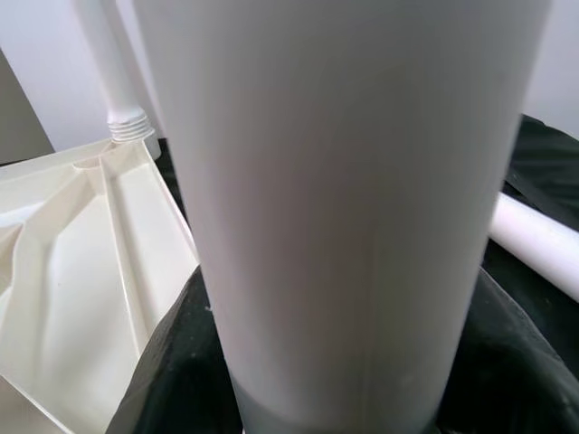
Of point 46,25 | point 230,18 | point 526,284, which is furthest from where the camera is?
point 46,25

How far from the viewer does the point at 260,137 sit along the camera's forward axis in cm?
5.0

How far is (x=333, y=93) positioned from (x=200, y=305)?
0.135 ft

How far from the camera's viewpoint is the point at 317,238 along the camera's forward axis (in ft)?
0.180

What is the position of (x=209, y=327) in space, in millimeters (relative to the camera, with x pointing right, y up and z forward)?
(-13, -19, 60)

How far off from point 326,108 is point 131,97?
0.424 metres

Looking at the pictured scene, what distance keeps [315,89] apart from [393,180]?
0.054 feet

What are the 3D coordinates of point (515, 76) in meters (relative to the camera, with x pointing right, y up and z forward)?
(0.031, 0.019, 0.050)

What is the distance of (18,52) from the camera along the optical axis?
0.385 m

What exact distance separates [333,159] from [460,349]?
39mm

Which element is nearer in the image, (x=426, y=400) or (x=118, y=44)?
(x=426, y=400)

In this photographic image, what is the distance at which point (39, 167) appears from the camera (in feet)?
1.243

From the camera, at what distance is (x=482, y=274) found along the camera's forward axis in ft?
0.231

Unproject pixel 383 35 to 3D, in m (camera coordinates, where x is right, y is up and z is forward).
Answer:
(0.011, 0.021, 0.044)

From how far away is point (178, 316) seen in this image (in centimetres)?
6.2

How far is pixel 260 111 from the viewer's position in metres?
0.048

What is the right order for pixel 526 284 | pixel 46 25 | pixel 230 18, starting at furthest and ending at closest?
pixel 46 25 → pixel 526 284 → pixel 230 18

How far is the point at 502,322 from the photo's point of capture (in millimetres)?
61

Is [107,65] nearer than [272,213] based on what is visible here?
No

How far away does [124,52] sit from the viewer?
0.391m

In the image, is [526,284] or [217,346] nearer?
[217,346]

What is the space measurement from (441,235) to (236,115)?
0.116ft
